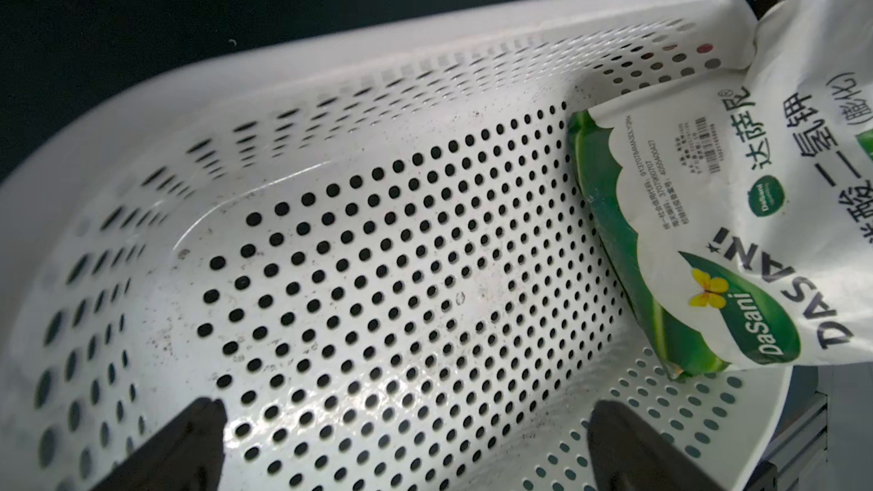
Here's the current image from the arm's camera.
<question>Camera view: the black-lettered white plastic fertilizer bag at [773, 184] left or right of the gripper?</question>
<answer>right</answer>
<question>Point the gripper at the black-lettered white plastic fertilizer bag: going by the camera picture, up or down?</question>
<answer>up</answer>
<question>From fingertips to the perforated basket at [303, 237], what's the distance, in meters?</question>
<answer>0.092</answer>
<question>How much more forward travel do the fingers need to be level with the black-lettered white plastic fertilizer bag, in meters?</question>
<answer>0.107</answer>
